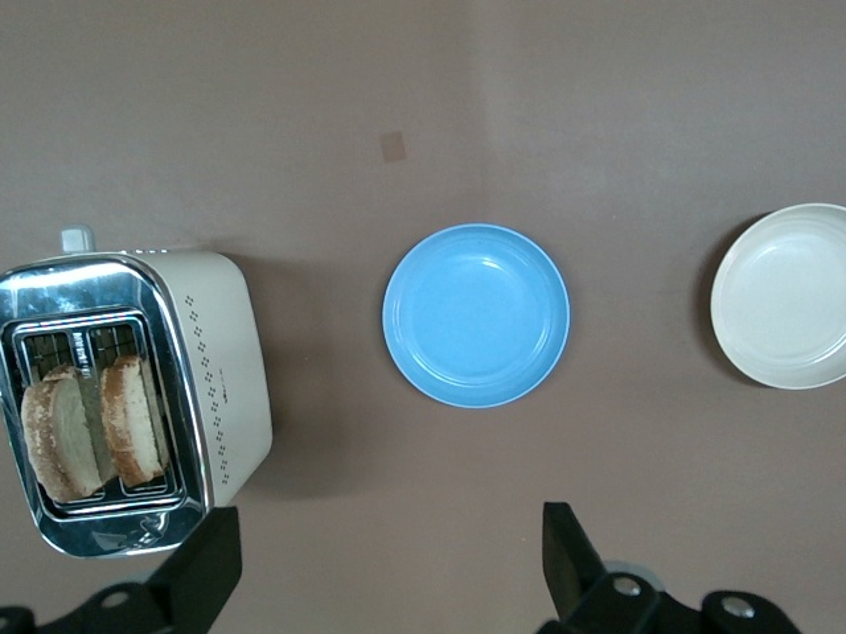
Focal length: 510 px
If the toaster were picked up and set down at the plate near (477, 304), it would have traveled across the image to the right.
To reach the horizontal middle of the picture, the bread slice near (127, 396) must slide right.
the depth move for the bread slice to reach the plate near (477, 304), relative to the camera, is farther
